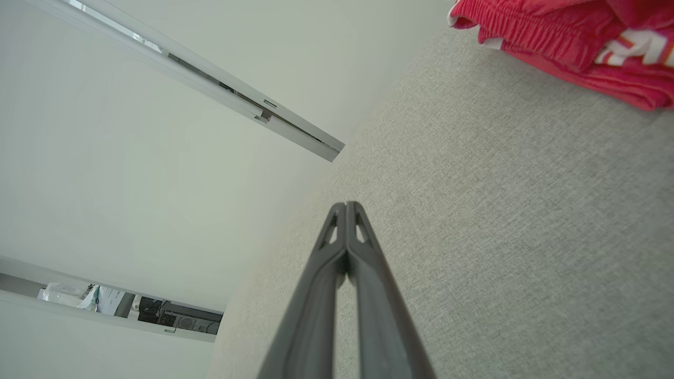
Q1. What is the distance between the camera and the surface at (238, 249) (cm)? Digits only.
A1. 102.1

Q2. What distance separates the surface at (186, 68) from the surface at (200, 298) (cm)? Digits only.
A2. 100.6

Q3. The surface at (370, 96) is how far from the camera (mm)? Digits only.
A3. 709

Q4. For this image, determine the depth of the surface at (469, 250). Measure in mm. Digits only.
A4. 175

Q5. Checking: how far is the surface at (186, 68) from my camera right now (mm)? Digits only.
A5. 635

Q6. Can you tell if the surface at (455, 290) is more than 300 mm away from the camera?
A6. no

